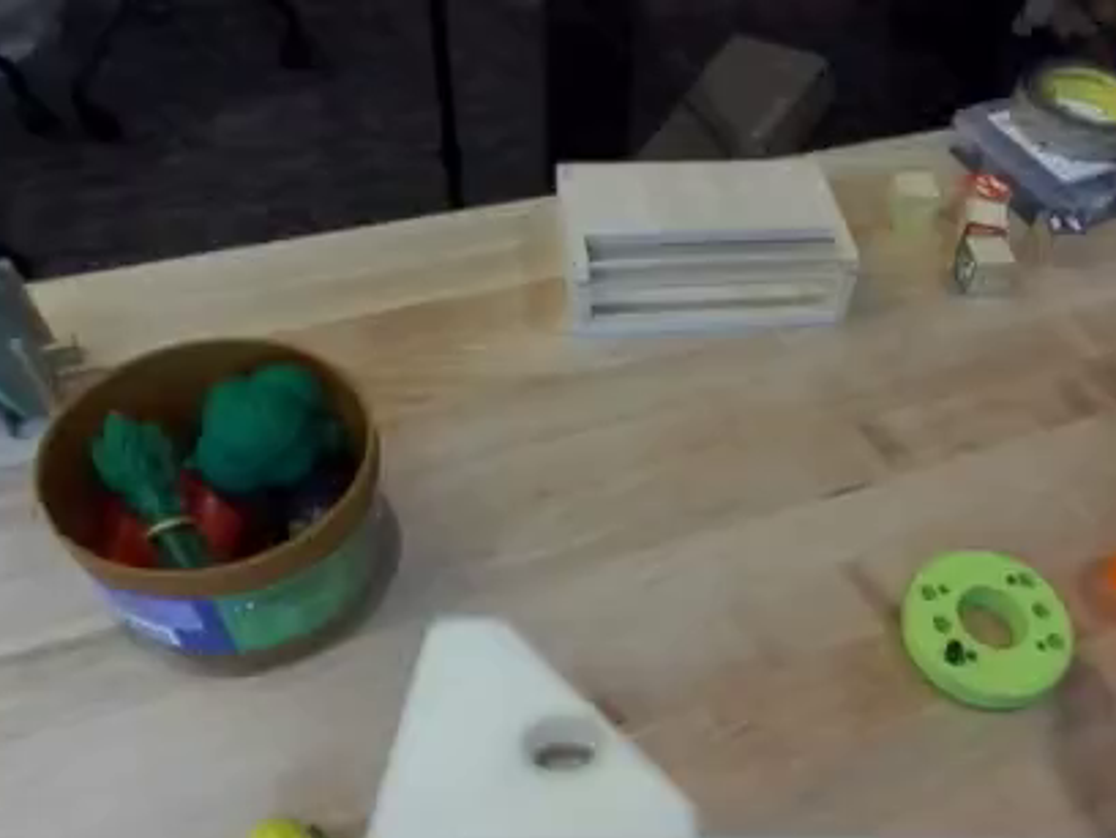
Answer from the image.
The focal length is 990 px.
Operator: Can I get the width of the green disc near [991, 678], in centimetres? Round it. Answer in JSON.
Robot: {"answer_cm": 9}
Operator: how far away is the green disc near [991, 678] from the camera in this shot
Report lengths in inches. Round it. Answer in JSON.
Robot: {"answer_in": 20}
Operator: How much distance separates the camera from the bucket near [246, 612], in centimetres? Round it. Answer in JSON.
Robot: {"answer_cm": 43}
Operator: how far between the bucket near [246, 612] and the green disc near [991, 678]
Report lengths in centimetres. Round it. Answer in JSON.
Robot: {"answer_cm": 35}
